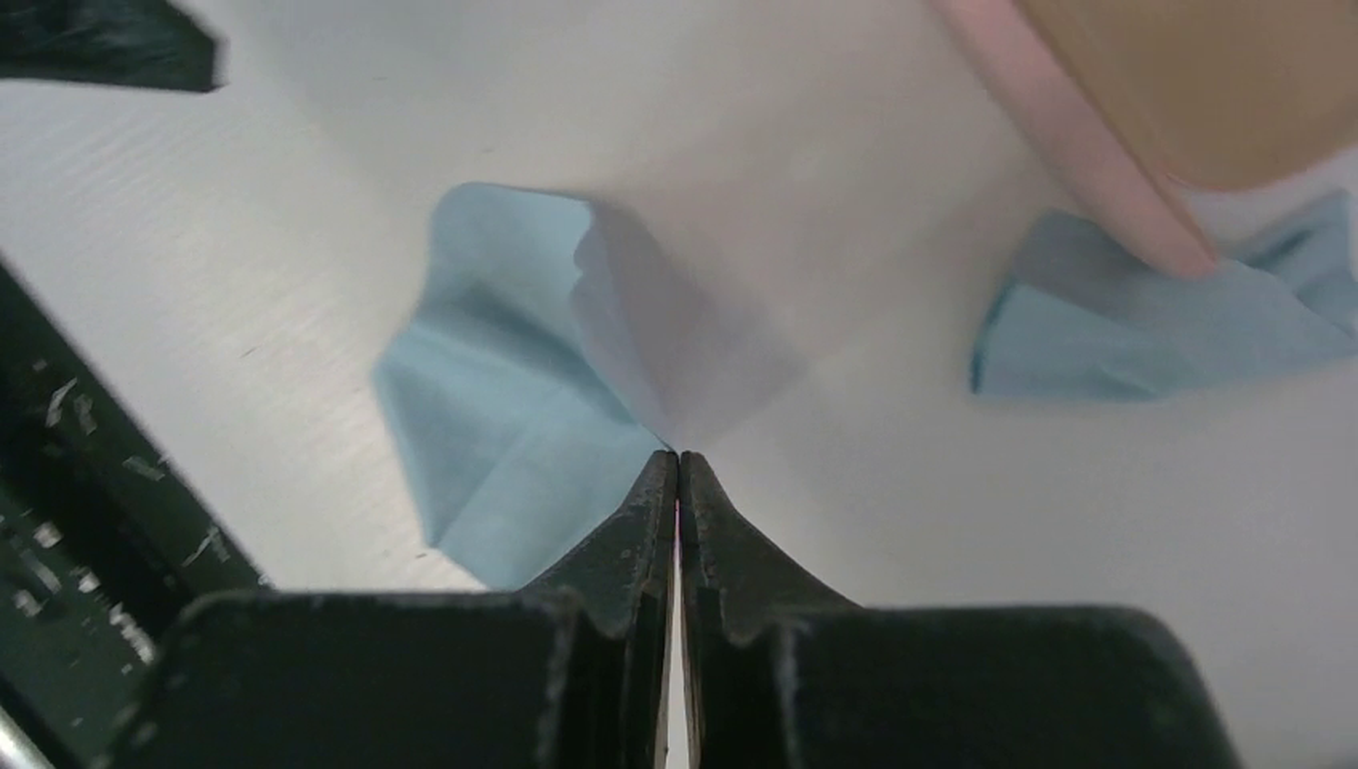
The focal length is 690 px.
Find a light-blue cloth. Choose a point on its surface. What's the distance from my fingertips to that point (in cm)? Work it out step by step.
Where the fingertips would meet: pixel (676, 464), depth: about 14.9 cm
Light-blue cloth: pixel (526, 447), depth: about 21.5 cm
Ahead = object depth - fingertip depth = 21.5 - 14.9 = 6.6 cm
Right of the fingertips: about -4.8 cm
Down from the fingertips: about 0.2 cm
Total distance = sqrt(ahead^2 + right^2 + down^2) = sqrt(6.6^2 + (-4.8)^2 + 0.2^2) = 8.2 cm
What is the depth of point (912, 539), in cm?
22.4
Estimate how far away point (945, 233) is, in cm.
21.6
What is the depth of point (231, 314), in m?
0.206
